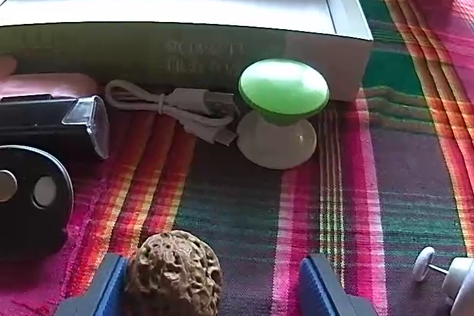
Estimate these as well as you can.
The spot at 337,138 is 0.0 in above the table.
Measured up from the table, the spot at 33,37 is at 1.1 in.
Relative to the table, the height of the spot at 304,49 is 1.2 in.
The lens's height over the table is 4.7 in.
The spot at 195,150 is 0.0 in above the table.
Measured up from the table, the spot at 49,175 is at 0.7 in.
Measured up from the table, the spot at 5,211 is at 0.6 in.
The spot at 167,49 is 0.9 in above the table.
